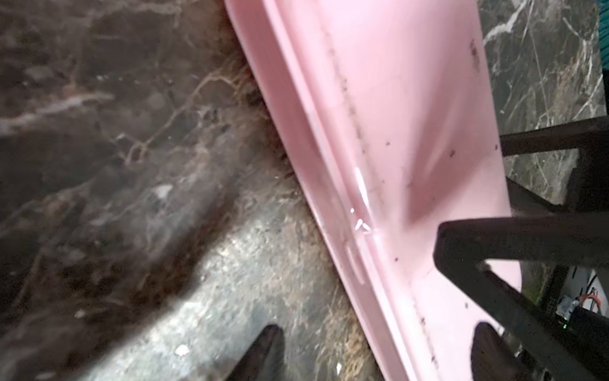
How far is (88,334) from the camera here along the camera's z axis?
0.108 meters

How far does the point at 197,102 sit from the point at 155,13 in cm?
2.3

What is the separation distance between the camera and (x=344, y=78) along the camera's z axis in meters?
0.097

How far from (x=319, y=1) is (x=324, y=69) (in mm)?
16

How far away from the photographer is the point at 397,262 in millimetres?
125

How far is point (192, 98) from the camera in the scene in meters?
0.107

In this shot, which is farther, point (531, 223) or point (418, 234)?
point (418, 234)

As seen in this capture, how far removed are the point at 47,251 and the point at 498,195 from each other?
16.0cm

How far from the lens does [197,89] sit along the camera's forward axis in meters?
0.108

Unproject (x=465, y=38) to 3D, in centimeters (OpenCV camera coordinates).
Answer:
(6.1, -5.4, 12.4)

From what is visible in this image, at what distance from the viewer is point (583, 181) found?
160mm

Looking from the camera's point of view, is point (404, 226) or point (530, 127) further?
point (530, 127)

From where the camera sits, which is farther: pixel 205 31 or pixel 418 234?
pixel 418 234

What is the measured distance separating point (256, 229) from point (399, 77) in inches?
2.57

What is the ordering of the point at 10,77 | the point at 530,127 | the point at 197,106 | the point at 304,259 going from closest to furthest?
the point at 10,77 → the point at 197,106 → the point at 304,259 → the point at 530,127

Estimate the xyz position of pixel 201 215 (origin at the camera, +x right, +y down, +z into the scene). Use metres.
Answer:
(-0.029, 0.006, 0.116)

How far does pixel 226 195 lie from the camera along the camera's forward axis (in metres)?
0.119

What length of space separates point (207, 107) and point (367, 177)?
0.050 metres

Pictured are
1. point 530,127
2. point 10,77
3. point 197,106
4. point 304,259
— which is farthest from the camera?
point 530,127

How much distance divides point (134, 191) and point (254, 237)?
0.038 metres

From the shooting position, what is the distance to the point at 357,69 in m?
0.099

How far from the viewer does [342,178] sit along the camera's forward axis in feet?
0.357

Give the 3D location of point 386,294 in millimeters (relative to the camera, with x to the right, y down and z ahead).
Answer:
(29, 33, 130)
